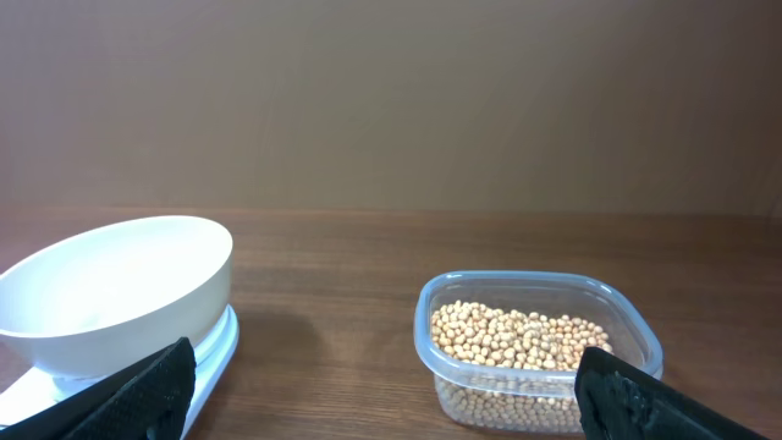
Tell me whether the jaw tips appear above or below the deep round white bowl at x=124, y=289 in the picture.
Below.

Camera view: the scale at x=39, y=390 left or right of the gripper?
left

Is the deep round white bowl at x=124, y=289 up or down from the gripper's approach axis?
down

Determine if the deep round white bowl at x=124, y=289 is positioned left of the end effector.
Yep.

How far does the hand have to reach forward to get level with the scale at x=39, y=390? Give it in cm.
14.4

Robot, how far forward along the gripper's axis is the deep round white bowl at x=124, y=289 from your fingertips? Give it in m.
0.230

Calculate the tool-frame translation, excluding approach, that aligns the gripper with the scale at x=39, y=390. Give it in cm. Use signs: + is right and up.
-26.5, -17.2

